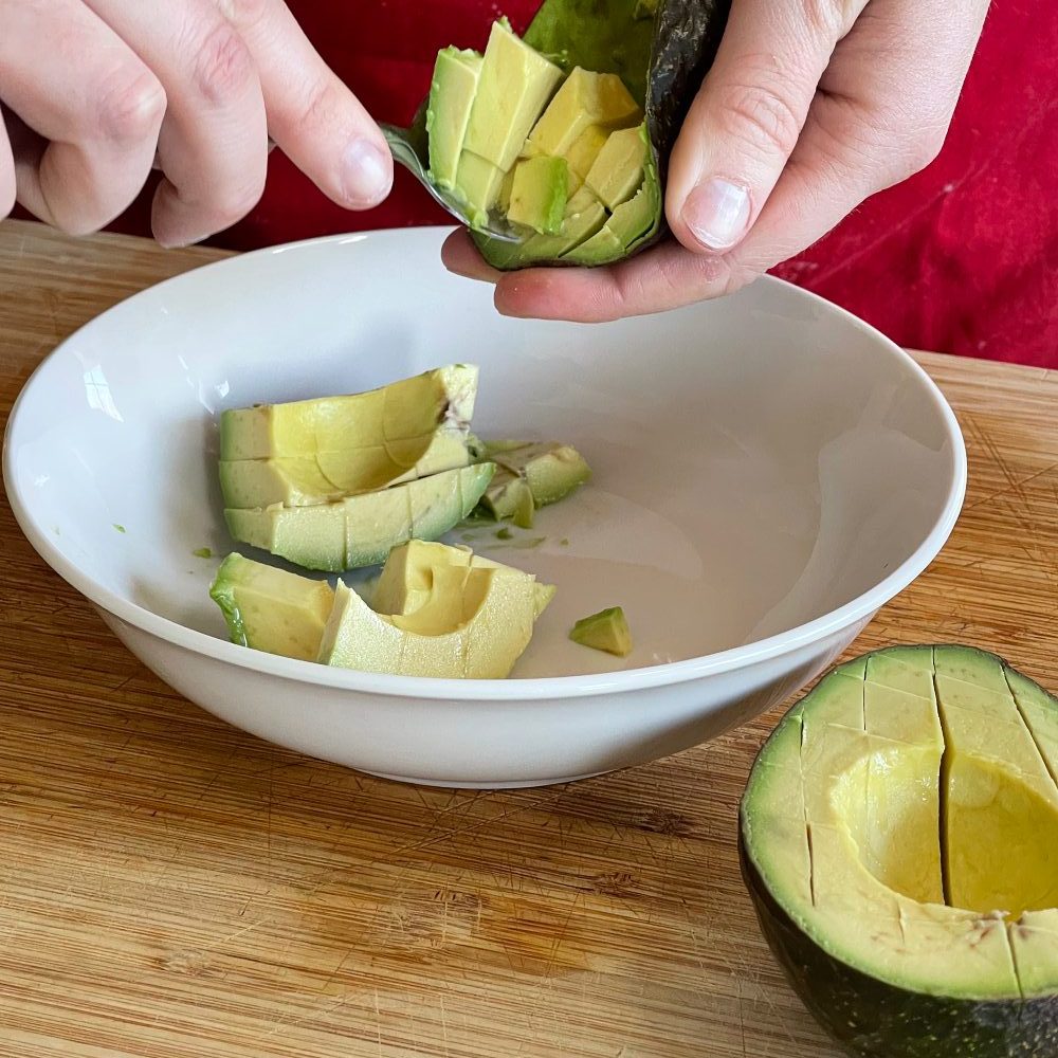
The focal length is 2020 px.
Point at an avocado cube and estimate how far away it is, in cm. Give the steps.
Pixel: (508, 98)
Opposite edges: (497, 189), (523, 41)
Apparent span = √((523 - 497)² + (189 - 41)²) = 150 px
Actual span ≈ 2.9 cm
Distance = focal length · actual span / apparent span = 2020 · 2.9 / 150 = 39.1 cm
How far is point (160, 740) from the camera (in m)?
0.377
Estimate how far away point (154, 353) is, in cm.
44.0
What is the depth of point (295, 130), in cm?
36.0
